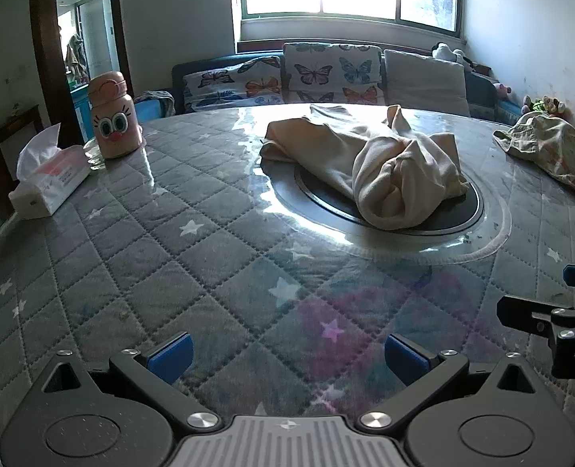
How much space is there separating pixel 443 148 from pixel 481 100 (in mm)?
1980

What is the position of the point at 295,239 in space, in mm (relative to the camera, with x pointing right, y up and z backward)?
(7, -5, -249)

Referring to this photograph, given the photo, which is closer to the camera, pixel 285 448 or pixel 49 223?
pixel 285 448

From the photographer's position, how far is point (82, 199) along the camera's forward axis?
1.093ft

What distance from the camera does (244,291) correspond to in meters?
0.205

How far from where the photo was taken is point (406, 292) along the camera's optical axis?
200 millimetres

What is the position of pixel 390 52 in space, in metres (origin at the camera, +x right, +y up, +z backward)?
(0.641, 1.165, -1.557)

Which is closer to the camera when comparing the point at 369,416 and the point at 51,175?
the point at 369,416

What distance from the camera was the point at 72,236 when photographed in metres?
0.268

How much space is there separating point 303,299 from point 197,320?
0.239 feet

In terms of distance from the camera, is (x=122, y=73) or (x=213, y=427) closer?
(x=213, y=427)

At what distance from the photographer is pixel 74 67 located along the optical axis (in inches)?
99.61

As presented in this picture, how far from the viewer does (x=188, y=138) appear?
0.463 metres

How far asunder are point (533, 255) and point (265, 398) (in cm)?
28.3

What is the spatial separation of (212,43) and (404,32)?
65.64 inches

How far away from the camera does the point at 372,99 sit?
1.647 metres

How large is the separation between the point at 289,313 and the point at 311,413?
7.0 cm

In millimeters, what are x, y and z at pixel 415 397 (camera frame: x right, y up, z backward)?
(33, -42, -63)

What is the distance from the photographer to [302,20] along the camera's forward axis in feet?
6.676

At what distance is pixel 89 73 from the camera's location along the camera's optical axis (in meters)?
2.852

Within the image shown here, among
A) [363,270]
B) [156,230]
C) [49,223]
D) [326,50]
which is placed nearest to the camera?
[363,270]

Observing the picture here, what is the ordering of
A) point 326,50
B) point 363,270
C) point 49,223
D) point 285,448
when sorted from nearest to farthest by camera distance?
point 285,448 → point 363,270 → point 49,223 → point 326,50

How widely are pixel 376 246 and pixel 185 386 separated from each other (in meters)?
0.179
